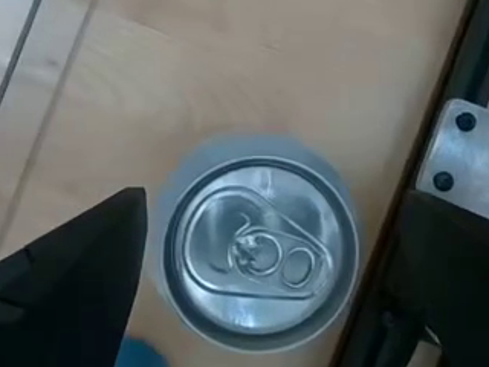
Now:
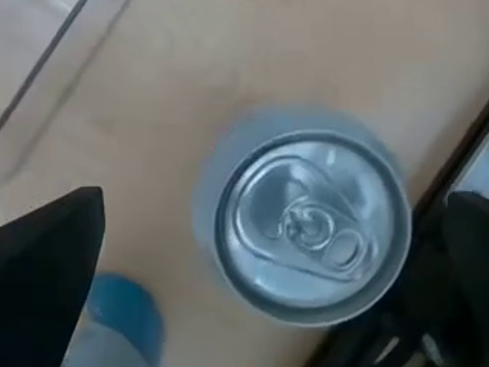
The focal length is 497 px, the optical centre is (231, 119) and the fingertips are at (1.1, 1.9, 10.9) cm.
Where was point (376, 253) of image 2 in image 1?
[331, 265]
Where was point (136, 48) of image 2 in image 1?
[86, 108]
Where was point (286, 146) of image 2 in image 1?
[218, 178]
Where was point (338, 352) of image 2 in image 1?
[348, 363]
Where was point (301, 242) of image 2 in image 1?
[253, 269]
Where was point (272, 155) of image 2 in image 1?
[207, 190]
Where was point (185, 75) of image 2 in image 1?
[139, 124]
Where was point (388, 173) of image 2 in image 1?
[323, 184]
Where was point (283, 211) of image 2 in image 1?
[229, 243]
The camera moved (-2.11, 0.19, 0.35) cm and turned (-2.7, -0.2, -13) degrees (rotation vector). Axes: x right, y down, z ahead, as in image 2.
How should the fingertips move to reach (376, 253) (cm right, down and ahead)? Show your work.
Same point in image 1: (331, 265)
Lens distortion: small
Corrected for the turn = (331, 265) rotated by (2.7, 0.2, 13) degrees = (299, 259)
Disparity in x = 299 - 376 = -77 px
Pixels from centre = 299 - 231 = 68 px
Depth = (focal length * move right - pixels from centre * move ahead) / disparity = (497 * (-2.11) - 68 * 0.35) / (-77) = (-1048.67 - 23.8) / (-77) = -1072.47 / (-77) = 13.9 cm
Right of the camera = (x - centre x) * depth / focal length = (376 - 231) * 13.9 / 497 = 4.1 cm
Down from the camera = (y - centre y) * depth / focal length = (253 - 119) * 13.9 / 497 = 3.7 cm
From the fingertips = (right, down, depth) - fingertips = (4.1, 3.7, 13.9) - (1.1, 1.9, 10.9) = (3.0, 1.8, 3.0) cm
Between the fingers? no
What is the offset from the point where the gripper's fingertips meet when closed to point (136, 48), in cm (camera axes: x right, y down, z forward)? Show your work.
Same point in image 1: (86, 108)
Lens distortion: small
Corrected for the turn = (86, 108) rotated by (2.7, 0.2, 13) degrees = (96, 52)
Disparity in x = 96 - 136 = -40 px
Pixels from centre = 96 - 231 = -135 px
Depth = (focal length * move right - pixels from centre * move ahead) / disparity = (497 * (-2.11) - (-135) * 0.35) / (-40) = (-1048.67 - (-47.25)) / (-40) = -1001.42 / (-40) = 25.0 cm
Right of the camera = (x - centre x) * depth / focal length = (136 - 231) * 25.0 / 497 = -4.8 cm
Down from the camera = (y - centre y) * depth / focal length = (48 - 119) * 25.0 / 497 = -3.6 cm
From the fingertips = (right, down, depth) - fingertips = (-4.8, -3.6, 25.0) - (1.1, 1.9, 10.9) = (-5.9, -5.5, 14.1) cm
Between the fingers? no
